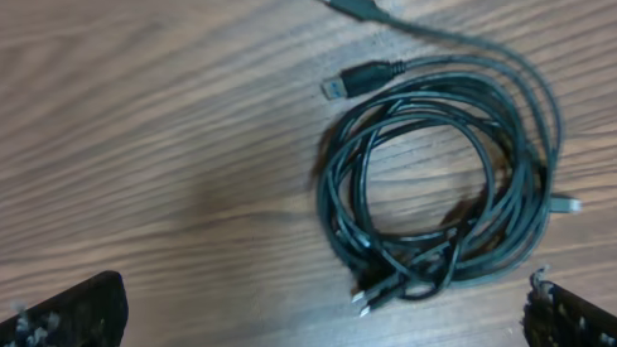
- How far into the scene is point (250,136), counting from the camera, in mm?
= 253
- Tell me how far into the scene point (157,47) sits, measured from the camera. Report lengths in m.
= 0.249
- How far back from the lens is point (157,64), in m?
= 0.250
